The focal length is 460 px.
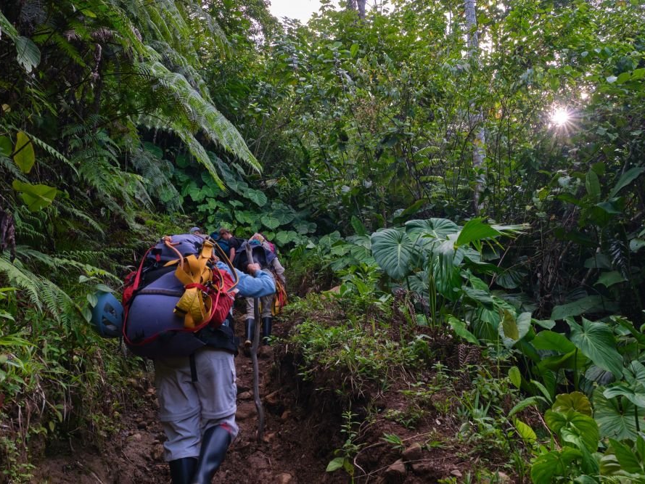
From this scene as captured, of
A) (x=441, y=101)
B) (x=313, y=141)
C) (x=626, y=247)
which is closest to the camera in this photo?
(x=626, y=247)

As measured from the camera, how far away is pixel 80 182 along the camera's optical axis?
13.3ft

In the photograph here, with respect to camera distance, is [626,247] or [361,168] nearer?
[626,247]

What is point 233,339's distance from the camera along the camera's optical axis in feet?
9.68

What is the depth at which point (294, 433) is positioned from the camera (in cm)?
388

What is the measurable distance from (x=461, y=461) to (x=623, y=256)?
3.32m

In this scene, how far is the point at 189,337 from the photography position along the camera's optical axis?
2.65 m

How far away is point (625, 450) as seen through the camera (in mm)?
2108

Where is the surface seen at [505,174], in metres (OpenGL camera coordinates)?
(2.50, 0.92, -6.21)

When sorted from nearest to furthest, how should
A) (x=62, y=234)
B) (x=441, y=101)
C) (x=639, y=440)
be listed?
1. (x=639, y=440)
2. (x=62, y=234)
3. (x=441, y=101)

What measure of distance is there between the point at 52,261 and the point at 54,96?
4.90ft

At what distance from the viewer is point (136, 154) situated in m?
5.49

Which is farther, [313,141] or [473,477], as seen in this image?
[313,141]

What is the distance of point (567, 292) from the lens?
203 inches

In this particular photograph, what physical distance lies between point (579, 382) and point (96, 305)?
12.3 feet

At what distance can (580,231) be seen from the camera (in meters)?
5.06

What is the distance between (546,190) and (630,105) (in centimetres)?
121

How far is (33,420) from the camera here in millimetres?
2543

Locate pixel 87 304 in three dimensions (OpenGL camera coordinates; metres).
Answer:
(-1.43, -0.38, -2.82)

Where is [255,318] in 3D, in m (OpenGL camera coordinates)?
(-0.55, -0.63, -3.80)

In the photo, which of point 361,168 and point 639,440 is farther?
point 361,168

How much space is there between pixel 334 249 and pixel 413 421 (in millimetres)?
4236

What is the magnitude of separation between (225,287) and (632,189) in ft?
14.6
